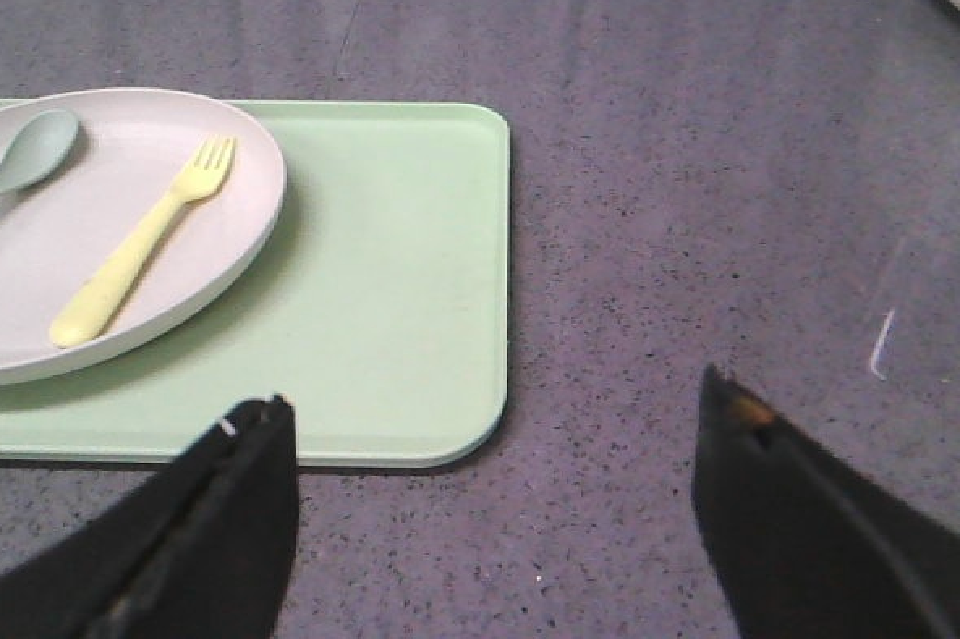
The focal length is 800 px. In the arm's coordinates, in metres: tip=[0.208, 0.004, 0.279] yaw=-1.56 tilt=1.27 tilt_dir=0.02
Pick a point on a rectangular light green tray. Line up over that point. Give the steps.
Rectangular light green tray: pixel (368, 319)
Going straight down, the gripper lands: below the image
Offset right in the image ~ -0.064 m
Offset up in the image ~ 0.197 m
Image right, in the arm's axes = (cos(yaw), sin(yaw)) = (cos(-1.56), sin(-1.56)) = (0.011, -1.000)
Image up, in the arm's axes = (-sin(yaw), cos(yaw)) = (1.000, 0.011)
Move = offset right * image right + offset up * image up = -0.064 * (0.011, -1.000) + 0.197 * (1.000, 0.011) = (0.196, 0.066) m
New position = tip + move = (0.208, 0.004) + (0.196, 0.066) = (0.404, 0.070) m
Length of the move = sqrt(0.196**2 + 0.066**2) = 0.207 m
Lined up before moving (within 0.02 m)? 0.207 >= 0.02, so no
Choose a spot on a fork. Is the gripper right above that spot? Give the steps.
Fork: pixel (97, 300)
Going straight down, the gripper lands: below the image
Offset right in the image ~ -0.189 m
Offset up in the image ~ 0.203 m
Image right, in the arm's axes = (cos(yaw), sin(yaw)) = (cos(-1.56), sin(-1.56)) = (0.011, -1.000)
Image up, in the arm's axes = (-sin(yaw), cos(yaw)) = (1.000, 0.011)
Move = offset right * image right + offset up * image up = -0.189 * (0.011, -1.000) + 0.203 * (1.000, 0.011) = (0.201, 0.191) m
New position = tip + move = (0.208, 0.004) + (0.201, 0.191) = (0.409, 0.195) m
Length of the move = sqrt(0.201**2 + 0.191**2) = 0.277 m
Lined up (within 0.02 m)? 0.277 >= 0.02, so no
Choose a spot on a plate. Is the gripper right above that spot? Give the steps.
Plate: pixel (33, 246)
Going straight down, the gripper lands: below the image
Offset right in the image ~ -0.241 m
Offset up in the image ~ 0.251 m
Image right, in the arm's axes = (cos(yaw), sin(yaw)) = (cos(-1.56), sin(-1.56)) = (0.011, -1.000)
Image up, in the arm's axes = (-sin(yaw), cos(yaw)) = (1.000, 0.011)
Move = offset right * image right + offset up * image up = -0.241 * (0.011, -1.000) + 0.251 * (1.000, 0.011) = (0.248, 0.244) m
New position = tip + move = (0.208, 0.004) + (0.248, 0.244) = (0.456, 0.248) m
Length of the move = sqrt(0.248**2 + 0.244**2) = 0.348 m
Lined up (within 0.02 m)? 0.348 >= 0.02, so no
